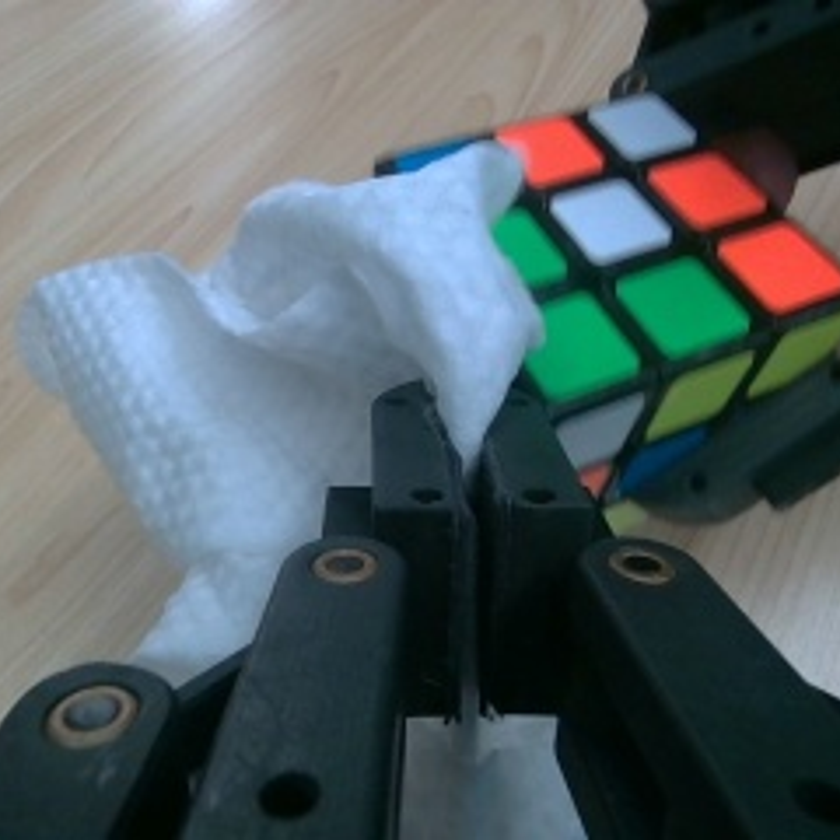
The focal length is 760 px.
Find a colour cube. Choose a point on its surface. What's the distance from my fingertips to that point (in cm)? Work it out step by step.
Where the fingertips would meet: at (442, 471), depth: about 11.4 cm
Colour cube: at (694, 295), depth: about 10.6 cm
Ahead = object depth - fingertip depth = 10.6 - 11.4 = -0.8 cm
Right of the fingertips: about 3.5 cm
Down from the fingertips: about -2.5 cm
Distance = sqrt(ahead^2 + right^2 + down^2) = sqrt((-0.8)^2 + 3.5^2 + (-2.5)^2) = 4.4 cm
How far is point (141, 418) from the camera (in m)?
0.112
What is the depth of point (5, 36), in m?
0.348
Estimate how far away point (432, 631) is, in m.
0.079
